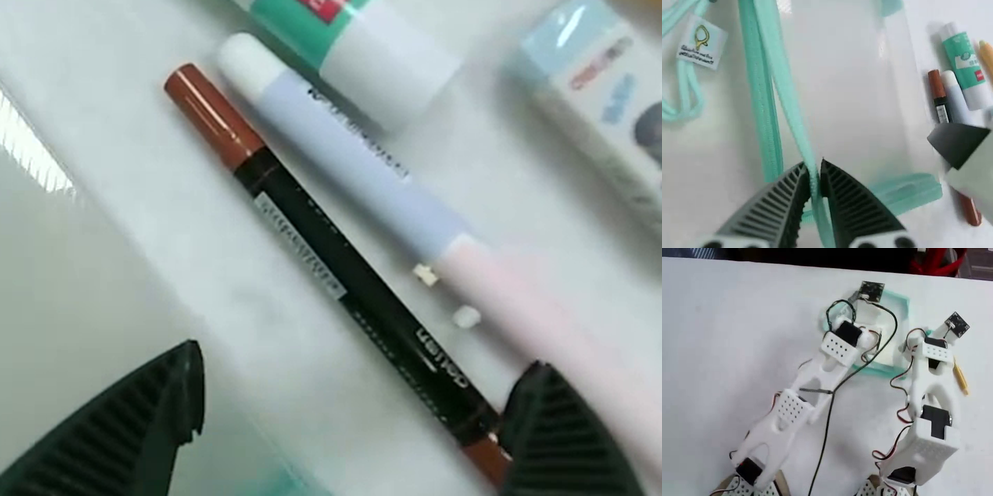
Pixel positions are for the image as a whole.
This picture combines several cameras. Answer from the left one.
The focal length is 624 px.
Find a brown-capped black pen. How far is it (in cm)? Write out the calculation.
Position in the image: (332, 266)
Endpoints: (324, 288), (361, 256)
Size in pixels = √((361 − 324)² + (288 − 256)²) = 49 px
Actual size ≈ 1.1 cm
Depth = focal length × actual size ÷ size in pixels = 624 × 1.1 ÷ 49 = 14.0 cm
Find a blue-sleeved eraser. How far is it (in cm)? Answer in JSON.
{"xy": [609, 85], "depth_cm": 12.7}
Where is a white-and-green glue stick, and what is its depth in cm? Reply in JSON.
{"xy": [325, 8], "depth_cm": 13.5}
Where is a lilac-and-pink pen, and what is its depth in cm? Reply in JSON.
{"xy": [373, 170], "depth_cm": 13.8}
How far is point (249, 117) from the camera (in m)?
0.151
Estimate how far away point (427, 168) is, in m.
0.145
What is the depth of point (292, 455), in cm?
15.4
